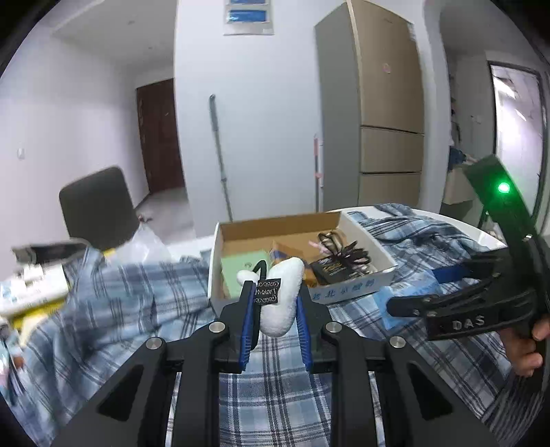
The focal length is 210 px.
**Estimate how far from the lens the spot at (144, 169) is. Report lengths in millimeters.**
3329 millimeters

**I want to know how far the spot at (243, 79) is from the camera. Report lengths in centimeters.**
105.9 centimeters

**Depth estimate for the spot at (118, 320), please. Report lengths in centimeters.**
18.9 centimeters

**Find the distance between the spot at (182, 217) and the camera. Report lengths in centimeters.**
251.1 centimeters

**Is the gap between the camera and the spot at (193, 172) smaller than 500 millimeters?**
No

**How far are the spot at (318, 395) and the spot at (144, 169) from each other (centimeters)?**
425.7 centimeters

